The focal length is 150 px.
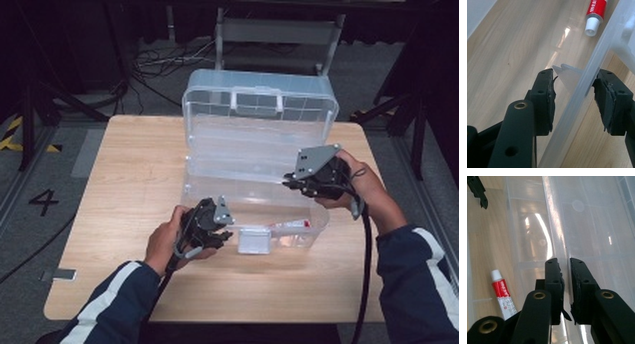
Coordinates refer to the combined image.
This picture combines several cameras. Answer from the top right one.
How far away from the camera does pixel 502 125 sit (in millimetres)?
64

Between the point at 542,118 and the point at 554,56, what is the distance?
0.396 feet

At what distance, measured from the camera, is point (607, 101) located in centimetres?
8.1

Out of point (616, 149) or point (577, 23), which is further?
point (577, 23)

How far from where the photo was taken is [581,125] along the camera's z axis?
158 millimetres

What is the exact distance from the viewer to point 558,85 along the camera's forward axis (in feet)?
0.58

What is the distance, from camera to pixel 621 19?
0.259 ft

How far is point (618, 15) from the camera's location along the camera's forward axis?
0.08m

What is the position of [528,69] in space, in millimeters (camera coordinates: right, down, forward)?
(-28, -19, 195)

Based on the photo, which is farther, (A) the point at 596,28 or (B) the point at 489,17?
(B) the point at 489,17

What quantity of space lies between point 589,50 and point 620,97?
0.12 meters

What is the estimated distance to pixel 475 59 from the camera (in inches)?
8.68

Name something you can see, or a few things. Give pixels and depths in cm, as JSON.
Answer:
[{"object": "red-and-white tube", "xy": [595, 13], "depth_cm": 16.6}]

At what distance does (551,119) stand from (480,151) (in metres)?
0.04

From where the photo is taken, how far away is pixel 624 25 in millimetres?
78

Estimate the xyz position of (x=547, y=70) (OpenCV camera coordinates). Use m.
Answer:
(-0.002, -0.010, 0.107)

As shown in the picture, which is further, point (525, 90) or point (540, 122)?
point (525, 90)

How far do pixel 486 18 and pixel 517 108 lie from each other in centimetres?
21.5
